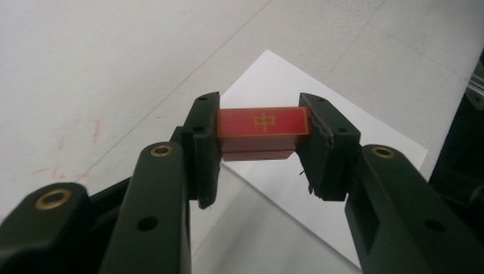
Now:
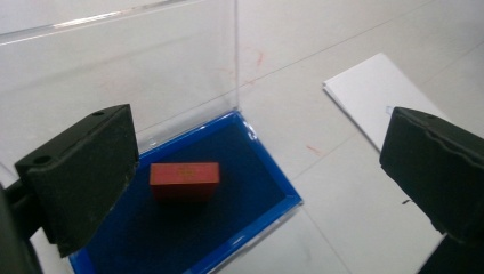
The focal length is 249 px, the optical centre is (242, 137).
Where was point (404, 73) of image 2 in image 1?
[303, 67]
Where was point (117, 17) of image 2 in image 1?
out of view
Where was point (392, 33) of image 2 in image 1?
[280, 14]
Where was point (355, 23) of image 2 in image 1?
[228, 19]
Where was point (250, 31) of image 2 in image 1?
[80, 93]
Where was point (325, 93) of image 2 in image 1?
hidden
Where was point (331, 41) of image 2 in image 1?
[197, 61]
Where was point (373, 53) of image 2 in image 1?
[257, 53]
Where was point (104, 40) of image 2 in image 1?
out of view
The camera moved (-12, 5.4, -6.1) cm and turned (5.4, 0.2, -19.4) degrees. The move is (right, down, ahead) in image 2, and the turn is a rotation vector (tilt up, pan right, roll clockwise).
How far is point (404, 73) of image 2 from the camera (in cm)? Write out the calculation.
Same point in image 1: (303, 67)
Lens distortion: small
With the camera's turn undone = (303, 67) rotated by (-5.4, -0.2, 19.4) degrees = (317, 115)
Parallax in x = 317 - 404 = -87 px
Pixels from centre = 317 - 242 = 75 px
Depth = (focal length × move right - pixels from centre × move ahead) / parallax = (249 × (-12) - 75 × (-6.1)) / (-87) = (-2988 - (-457.5)) / (-87) = -2530.5 / (-87) = 29.1 cm
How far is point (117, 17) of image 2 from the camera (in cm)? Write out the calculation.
Same point in image 1: out of view, so can't triangulate
Depth ≈ 22.2 cm
